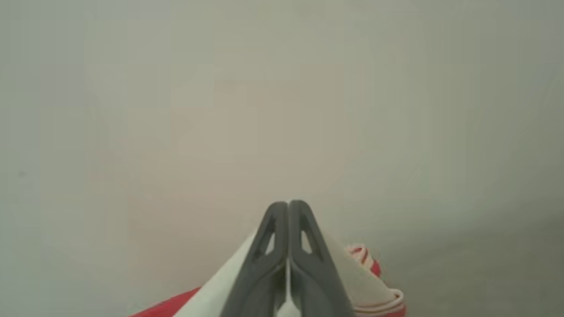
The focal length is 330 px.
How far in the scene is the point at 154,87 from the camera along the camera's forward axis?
0.424 metres

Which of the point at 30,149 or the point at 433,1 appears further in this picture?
the point at 30,149

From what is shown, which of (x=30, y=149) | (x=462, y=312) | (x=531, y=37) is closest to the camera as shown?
(x=462, y=312)

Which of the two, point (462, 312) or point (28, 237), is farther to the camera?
point (28, 237)

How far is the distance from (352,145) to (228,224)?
20.3cm

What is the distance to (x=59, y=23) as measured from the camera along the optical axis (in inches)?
16.52

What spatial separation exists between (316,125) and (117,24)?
256 millimetres

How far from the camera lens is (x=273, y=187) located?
0.439 m

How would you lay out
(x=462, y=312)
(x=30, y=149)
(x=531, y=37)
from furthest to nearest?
(x=30, y=149), (x=531, y=37), (x=462, y=312)

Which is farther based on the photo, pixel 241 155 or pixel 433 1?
pixel 241 155

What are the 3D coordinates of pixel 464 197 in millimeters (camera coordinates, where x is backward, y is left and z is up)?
(-404, -234, -49)

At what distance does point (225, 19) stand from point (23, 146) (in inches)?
13.33

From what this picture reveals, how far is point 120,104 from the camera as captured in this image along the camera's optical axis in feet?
1.434

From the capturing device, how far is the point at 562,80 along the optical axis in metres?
0.352

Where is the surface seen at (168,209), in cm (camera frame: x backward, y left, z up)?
(-47.2, 15.9, -7.3)

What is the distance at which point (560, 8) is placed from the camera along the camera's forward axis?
33.4cm

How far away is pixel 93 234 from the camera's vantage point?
1.652ft

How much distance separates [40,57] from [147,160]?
0.573 feet

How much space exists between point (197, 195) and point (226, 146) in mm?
84

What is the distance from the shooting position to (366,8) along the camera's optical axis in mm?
365

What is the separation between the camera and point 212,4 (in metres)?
0.387

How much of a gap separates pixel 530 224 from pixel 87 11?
60.1cm

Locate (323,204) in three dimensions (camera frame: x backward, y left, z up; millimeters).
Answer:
(-435, -56, -62)
